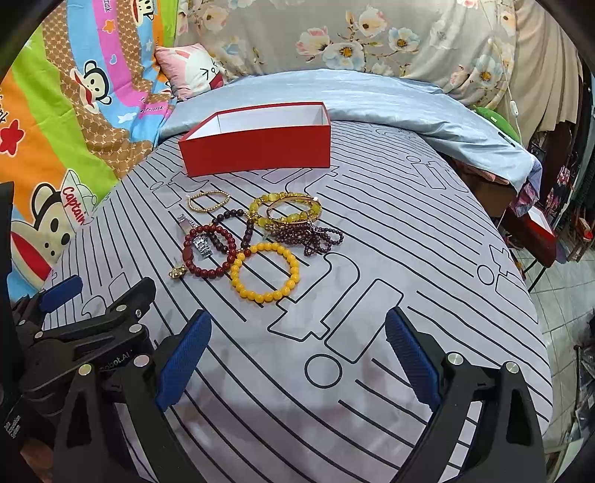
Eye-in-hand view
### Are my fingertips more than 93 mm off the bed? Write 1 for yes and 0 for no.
0.

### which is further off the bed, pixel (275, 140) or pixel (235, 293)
Pixel (275, 140).

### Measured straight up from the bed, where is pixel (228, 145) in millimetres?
47 mm.

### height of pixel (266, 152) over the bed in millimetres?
29 mm.

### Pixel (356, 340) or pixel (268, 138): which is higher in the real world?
Pixel (268, 138).

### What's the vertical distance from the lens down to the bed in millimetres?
161 mm.

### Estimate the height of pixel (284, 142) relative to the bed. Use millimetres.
42 mm.

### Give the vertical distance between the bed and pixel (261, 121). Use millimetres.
26 mm.

